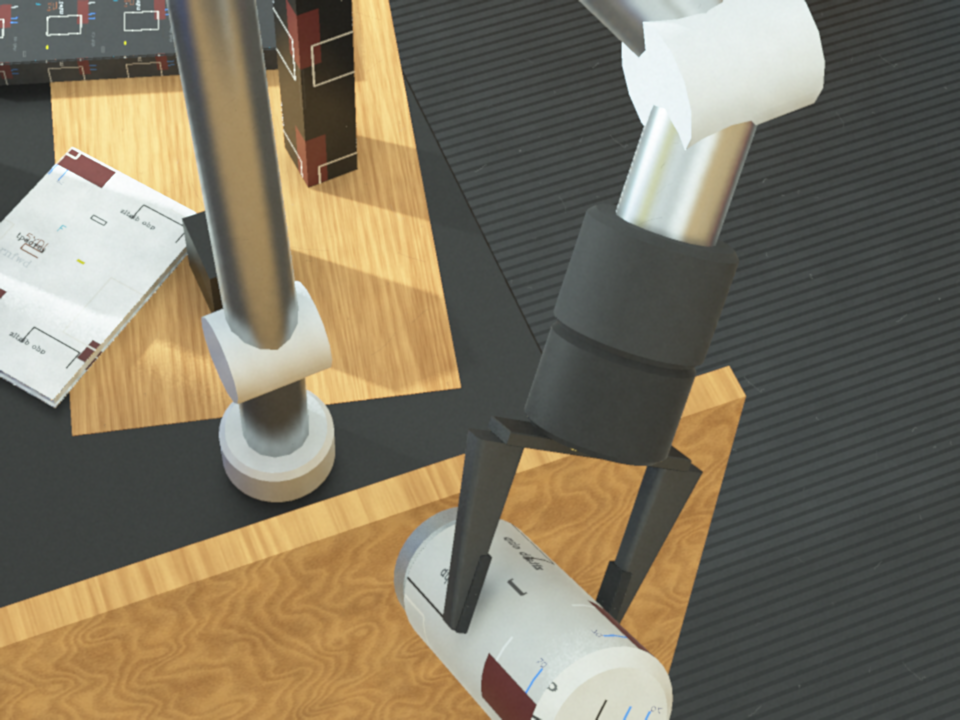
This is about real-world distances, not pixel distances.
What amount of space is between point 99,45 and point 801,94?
2.581 ft

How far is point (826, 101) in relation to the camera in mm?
2318

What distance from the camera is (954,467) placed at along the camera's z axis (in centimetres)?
205.2

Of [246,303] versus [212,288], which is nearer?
[246,303]

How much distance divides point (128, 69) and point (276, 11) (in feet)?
0.645

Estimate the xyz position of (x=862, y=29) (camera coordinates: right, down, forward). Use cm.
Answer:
(46.6, -40.3, 238.2)

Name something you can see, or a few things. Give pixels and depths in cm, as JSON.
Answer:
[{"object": "book", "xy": [79, 270], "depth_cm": 134.1}]

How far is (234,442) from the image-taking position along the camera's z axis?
1244mm

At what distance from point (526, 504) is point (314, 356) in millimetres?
195

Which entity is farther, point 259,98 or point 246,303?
point 246,303

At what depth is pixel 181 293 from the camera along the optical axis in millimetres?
1347

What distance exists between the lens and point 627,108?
2.302 metres

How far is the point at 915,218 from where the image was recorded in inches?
87.72

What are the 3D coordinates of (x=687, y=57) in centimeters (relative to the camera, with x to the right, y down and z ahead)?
(7.9, -11.6, 74.9)

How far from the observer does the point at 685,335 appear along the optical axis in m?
0.780

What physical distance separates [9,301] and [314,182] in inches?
9.06

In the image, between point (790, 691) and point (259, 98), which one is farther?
point (790, 691)

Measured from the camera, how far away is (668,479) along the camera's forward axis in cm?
83.7
